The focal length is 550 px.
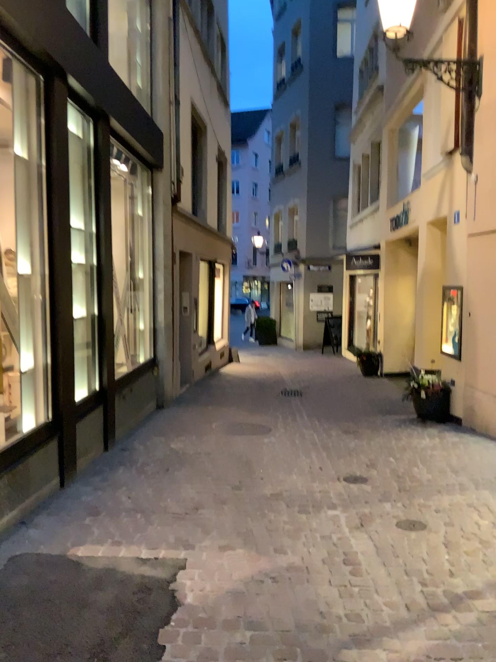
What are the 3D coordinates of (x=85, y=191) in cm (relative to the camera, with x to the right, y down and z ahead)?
(-139, -114, 471)

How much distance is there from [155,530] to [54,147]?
106 inches

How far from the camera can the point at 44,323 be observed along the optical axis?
12.9 ft

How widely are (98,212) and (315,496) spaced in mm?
3104

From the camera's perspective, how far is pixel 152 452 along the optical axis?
4926mm

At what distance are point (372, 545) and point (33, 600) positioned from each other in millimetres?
1832

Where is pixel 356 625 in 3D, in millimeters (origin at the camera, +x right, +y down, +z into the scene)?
(462, 1274, 2311)

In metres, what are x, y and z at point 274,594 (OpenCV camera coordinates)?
(0.13, 1.29, 2.61)

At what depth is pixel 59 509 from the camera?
11.7ft

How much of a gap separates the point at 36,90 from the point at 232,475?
316 cm

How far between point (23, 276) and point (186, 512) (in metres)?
1.98

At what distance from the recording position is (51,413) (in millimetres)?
4012

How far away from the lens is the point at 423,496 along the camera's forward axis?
13.0 ft

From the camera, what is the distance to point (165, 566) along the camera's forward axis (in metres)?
2.85

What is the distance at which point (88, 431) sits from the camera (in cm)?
480

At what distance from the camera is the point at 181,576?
2.75 meters

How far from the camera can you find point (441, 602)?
256cm
